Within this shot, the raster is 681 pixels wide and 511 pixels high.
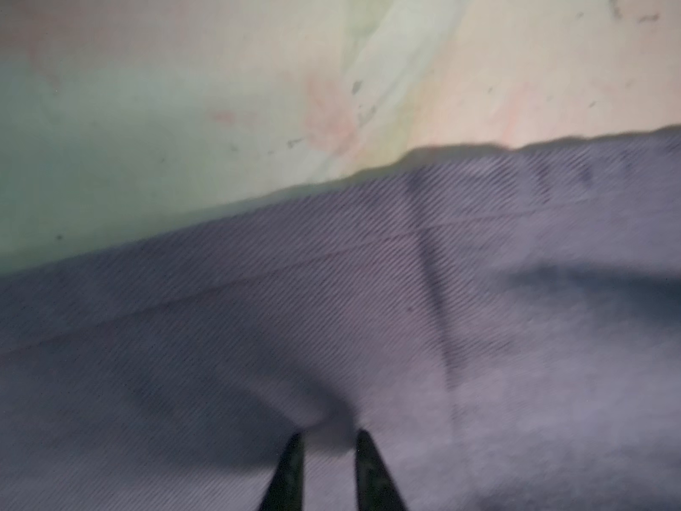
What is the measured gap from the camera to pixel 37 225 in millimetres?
70

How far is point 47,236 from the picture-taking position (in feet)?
0.231

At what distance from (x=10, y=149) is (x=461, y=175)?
117 millimetres

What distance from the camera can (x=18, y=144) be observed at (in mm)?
67

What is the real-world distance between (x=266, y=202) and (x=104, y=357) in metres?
0.061

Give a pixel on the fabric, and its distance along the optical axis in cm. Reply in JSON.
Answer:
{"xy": [372, 288], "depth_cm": 8.9}

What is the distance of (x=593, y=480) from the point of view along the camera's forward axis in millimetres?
115

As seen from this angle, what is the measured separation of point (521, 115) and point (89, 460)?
0.163 metres

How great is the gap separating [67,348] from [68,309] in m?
0.011

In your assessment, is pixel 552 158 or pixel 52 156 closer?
pixel 52 156

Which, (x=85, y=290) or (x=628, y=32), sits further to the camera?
(x=628, y=32)

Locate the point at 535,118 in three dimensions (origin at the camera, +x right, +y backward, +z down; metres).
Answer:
(0.059, -0.092, -0.038)

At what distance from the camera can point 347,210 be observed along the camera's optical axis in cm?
8.4

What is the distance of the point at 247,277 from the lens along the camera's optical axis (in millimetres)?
81

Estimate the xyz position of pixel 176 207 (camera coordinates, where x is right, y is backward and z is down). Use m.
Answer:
(-0.044, -0.076, -0.012)

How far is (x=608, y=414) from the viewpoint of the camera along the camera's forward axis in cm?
10.9

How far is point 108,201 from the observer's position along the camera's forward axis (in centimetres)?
7.2

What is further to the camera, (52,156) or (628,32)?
(628,32)
